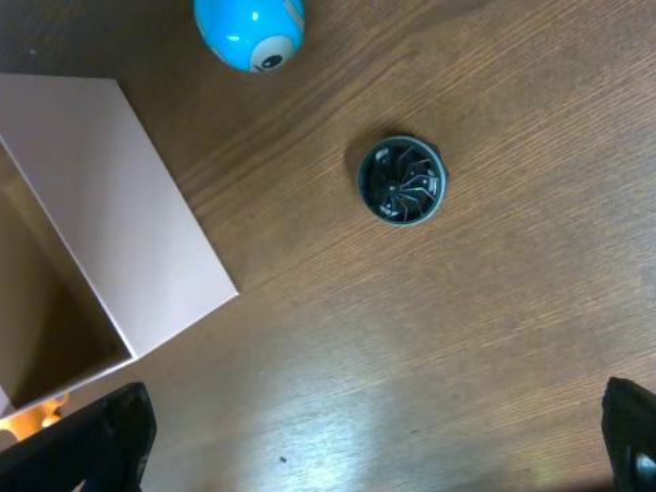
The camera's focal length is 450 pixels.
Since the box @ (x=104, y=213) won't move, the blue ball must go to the left in the image to meet it.
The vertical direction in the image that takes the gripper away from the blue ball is down.
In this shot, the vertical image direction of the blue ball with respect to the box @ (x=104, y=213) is up.
